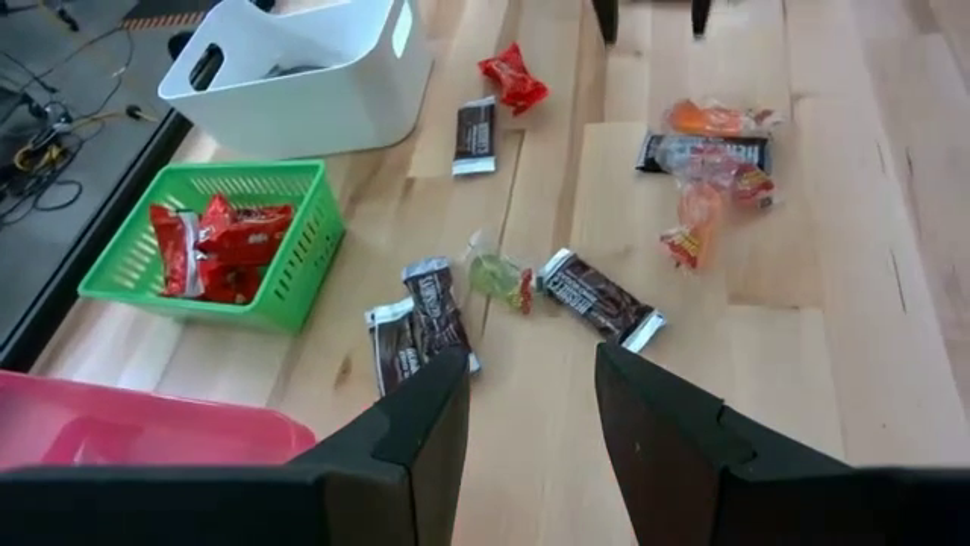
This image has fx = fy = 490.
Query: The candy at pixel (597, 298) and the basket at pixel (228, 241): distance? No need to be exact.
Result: Approximately 228 millimetres.
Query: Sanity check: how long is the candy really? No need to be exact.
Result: 73 millimetres, roughly.
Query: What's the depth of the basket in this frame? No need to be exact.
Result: About 304 millimetres.
